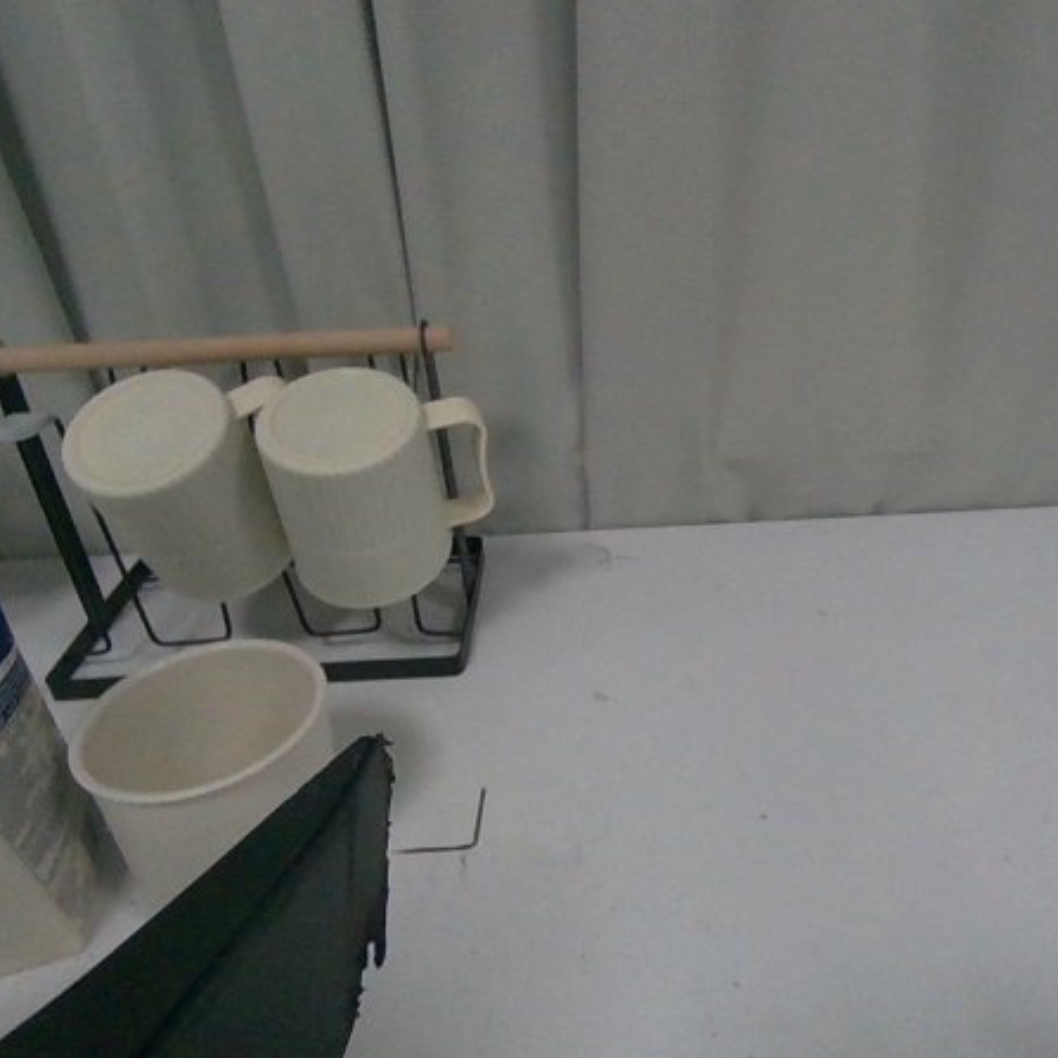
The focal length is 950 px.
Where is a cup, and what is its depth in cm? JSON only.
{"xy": [211, 737], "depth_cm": 41.9}
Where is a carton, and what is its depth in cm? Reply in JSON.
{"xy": [1, 824], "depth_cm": 34.5}
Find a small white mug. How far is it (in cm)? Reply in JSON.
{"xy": [342, 436], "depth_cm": 43.1}
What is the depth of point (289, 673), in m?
0.40
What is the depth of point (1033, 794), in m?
0.45
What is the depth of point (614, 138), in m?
0.49
